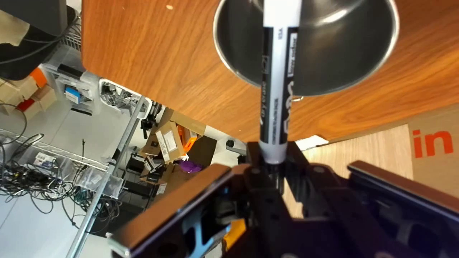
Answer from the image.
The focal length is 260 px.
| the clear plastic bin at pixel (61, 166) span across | 3.5 in. |
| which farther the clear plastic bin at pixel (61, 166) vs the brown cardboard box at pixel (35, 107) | The brown cardboard box. |
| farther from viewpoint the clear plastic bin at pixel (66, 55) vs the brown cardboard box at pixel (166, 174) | The brown cardboard box. |
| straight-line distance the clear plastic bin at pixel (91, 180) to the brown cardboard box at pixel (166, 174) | 61.2 in. |
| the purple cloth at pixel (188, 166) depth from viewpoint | 91.6 in. |
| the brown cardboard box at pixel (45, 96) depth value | 60.0 in. |
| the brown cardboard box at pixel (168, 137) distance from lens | 63.2 in. |
